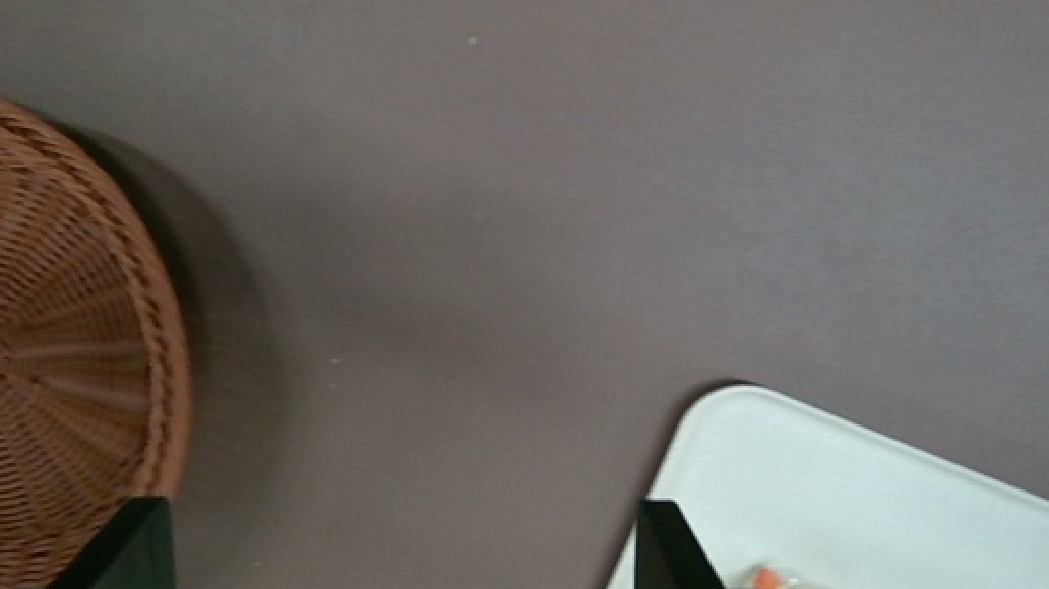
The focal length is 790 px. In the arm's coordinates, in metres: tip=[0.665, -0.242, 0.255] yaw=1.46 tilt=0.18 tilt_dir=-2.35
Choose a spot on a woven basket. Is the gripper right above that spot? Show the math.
Woven basket: at (5, 388)
Spot straight below the gripper: (510, 329)
Gap right in the picture ≈ -0.277 m
Gap up in the picture ≈ -0.033 m
Picture right, in the arm's axes = (cos(yaw), sin(yaw)) = (cos(1.46), sin(1.46)) = (0.111, 0.994)
Picture up, in the arm's axes = (-sin(yaw), cos(yaw)) = (-0.994, 0.111)
Move = gap right · picture right + gap up · picture up = -0.277 · (0.111, 0.994) + (-0.033) · (-0.994, 0.111) = (0.002, -0.279) m
Target = tip + move = (0.665, -0.242) + (0.002, -0.279) = (0.667, -0.521) m
Distance to move = √(0.002² + (-0.279)²) = 0.279 m
Lined up (within 0.02 m)? 0.279 ≥ 0.02, so no
